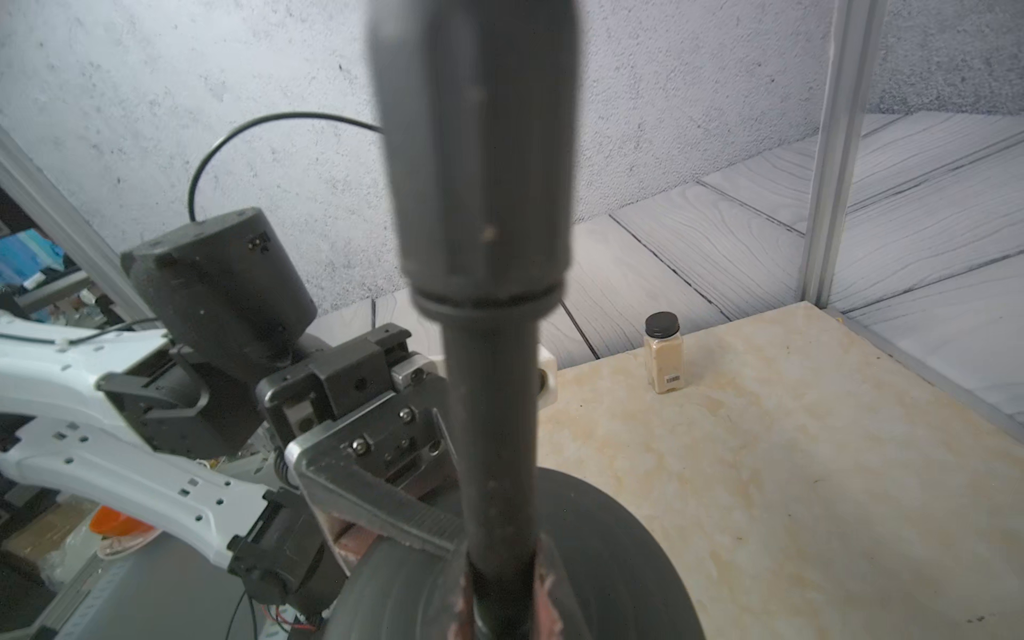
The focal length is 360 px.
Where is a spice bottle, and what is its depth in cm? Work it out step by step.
Pixel: (663, 341)
Opposite edges: (662, 311), (664, 392)
Size in pixels = √((664 - 662)² + (392 - 311)²) = 81 px
Physical size ≈ 11.2 cm
Distance from the camera = focal length × physical size / size in pixels = 360 × 11.2 / 81 = 49.8 cm
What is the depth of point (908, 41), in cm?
38.8
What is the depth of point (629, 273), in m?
0.574
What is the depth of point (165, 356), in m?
0.239
